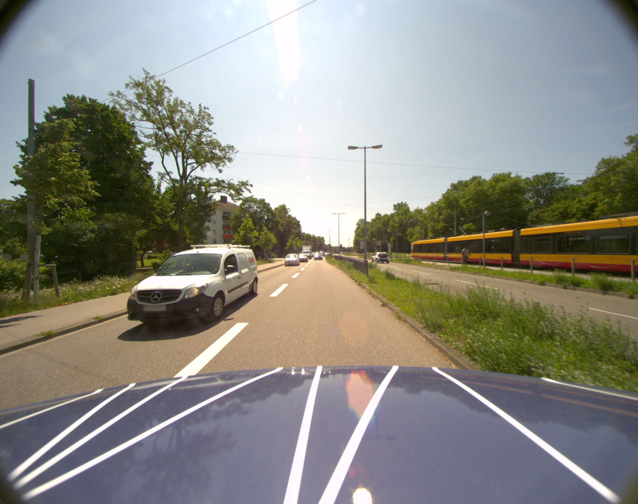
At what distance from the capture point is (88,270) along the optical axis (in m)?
12.1

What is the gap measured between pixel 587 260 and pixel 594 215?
44.8 m

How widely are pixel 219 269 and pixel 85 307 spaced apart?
5.10 m

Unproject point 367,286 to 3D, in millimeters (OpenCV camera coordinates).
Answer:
(2034, 1349, 9599)

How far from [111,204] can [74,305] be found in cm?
1214

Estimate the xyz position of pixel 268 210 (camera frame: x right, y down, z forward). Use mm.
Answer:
(-10916, -9368, 47250)

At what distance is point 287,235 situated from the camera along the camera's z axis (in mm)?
70476

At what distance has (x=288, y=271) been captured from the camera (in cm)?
2005

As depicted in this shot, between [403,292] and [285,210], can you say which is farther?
[285,210]

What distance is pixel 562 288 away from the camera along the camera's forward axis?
9592 millimetres

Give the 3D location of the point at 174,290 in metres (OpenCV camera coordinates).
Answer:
(-3.11, 0.76, 4.77)

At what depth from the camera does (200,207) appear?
16.0 metres

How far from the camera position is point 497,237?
2143cm

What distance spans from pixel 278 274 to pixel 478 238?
21636mm

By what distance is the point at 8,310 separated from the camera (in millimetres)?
5809

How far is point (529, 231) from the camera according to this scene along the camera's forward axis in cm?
1825

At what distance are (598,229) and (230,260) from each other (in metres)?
20.9

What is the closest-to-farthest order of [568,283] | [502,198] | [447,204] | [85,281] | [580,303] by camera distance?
[580,303]
[568,283]
[85,281]
[502,198]
[447,204]

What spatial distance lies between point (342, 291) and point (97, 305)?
28.0 ft

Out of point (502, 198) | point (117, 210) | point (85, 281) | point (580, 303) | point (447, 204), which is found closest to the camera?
point (580, 303)

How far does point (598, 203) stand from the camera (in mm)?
42099

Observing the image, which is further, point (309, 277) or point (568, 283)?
point (309, 277)

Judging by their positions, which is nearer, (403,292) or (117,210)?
(403,292)
